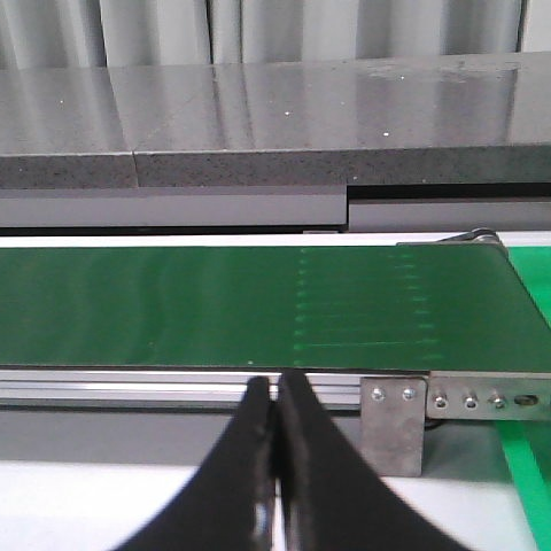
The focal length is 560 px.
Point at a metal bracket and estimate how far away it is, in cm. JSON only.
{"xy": [392, 401], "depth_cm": 30.3}
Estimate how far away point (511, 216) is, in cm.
59.3
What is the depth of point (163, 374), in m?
0.317
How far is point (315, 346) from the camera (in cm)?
32.3
